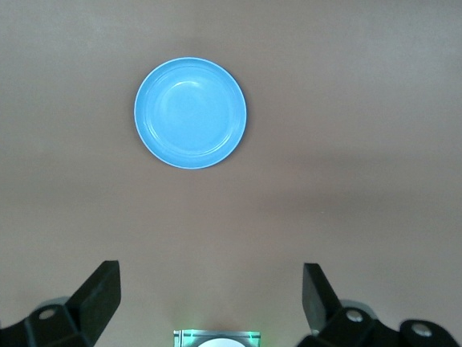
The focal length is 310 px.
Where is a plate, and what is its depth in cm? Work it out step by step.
Location: (191, 113)
Endpoints: (165, 62), (215, 163)
Size in pixels = √((215 − 165)² + (163 − 62)²) = 113 px
Actual size ≈ 19.9 cm
Depth = focal length × actual size ÷ size in pixels = 310 × 19.9 ÷ 113 = 54.6 cm
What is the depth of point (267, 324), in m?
0.694
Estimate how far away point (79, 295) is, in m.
0.118
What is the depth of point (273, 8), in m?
0.538
